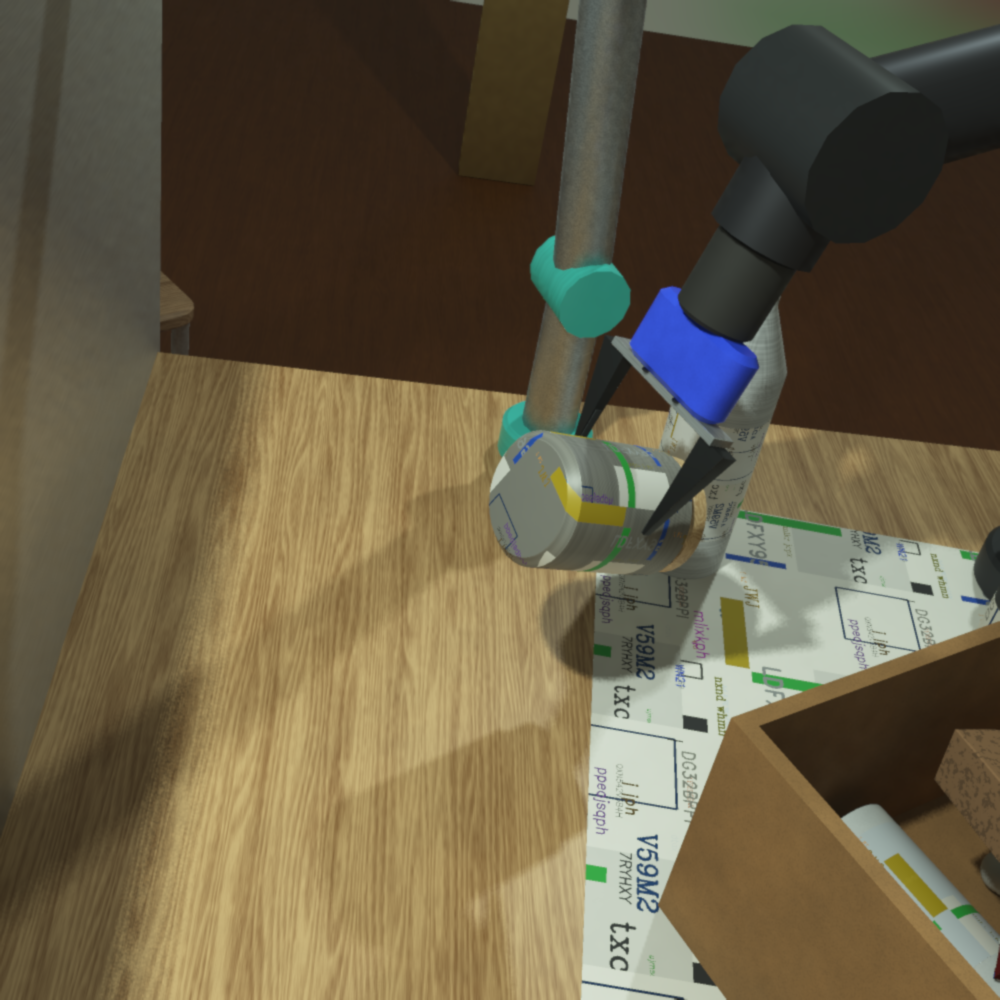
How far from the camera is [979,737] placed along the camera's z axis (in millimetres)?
762

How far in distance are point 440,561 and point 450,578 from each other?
0.021 m

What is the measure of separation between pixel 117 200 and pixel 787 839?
62.1cm

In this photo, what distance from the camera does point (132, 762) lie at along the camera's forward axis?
0.837 meters

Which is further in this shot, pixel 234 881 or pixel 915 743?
pixel 915 743

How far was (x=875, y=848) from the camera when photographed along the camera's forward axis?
79.3 cm

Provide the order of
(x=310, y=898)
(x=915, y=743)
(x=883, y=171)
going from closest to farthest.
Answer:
1. (x=883, y=171)
2. (x=310, y=898)
3. (x=915, y=743)

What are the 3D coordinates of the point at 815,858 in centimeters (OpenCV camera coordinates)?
(16.1, 18.3, 67.5)

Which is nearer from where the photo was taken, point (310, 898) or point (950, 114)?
point (950, 114)

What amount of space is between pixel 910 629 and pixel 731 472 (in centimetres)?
20.8

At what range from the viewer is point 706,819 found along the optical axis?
0.752 metres

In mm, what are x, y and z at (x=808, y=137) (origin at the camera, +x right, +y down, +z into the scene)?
(162, -190, 693)

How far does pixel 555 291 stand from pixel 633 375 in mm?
2031

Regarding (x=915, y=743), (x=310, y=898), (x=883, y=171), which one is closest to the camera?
(x=883, y=171)

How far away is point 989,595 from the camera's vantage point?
43.63 inches

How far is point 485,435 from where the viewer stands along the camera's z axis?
1.187 m

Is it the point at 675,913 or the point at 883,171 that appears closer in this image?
the point at 883,171

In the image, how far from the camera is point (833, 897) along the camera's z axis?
669 mm

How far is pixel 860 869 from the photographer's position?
647 millimetres

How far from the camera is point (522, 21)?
350.2 centimetres

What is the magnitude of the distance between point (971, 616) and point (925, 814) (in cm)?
24.2

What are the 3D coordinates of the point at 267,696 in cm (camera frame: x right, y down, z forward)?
(-15.8, 13.4, 89.9)

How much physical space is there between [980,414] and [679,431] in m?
2.402
